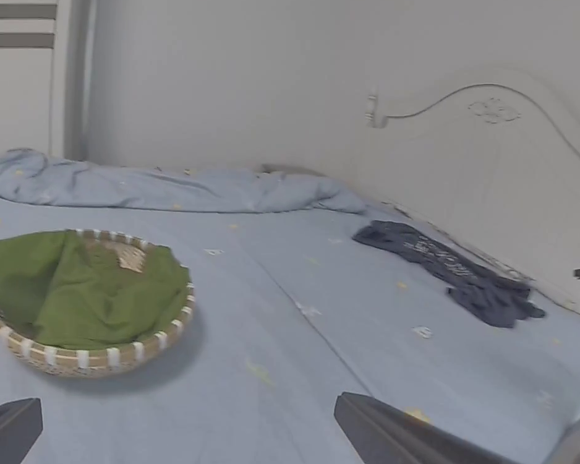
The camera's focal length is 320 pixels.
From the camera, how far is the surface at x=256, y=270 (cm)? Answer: 69.7 cm
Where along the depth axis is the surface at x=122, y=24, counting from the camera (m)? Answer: 1.398 m
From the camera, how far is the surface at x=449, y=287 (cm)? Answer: 92.4 cm
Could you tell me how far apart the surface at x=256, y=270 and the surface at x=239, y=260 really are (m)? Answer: 0.047 m
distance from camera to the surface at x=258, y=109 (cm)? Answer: 201.6 cm
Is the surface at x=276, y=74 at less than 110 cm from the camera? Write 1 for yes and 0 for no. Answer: 0
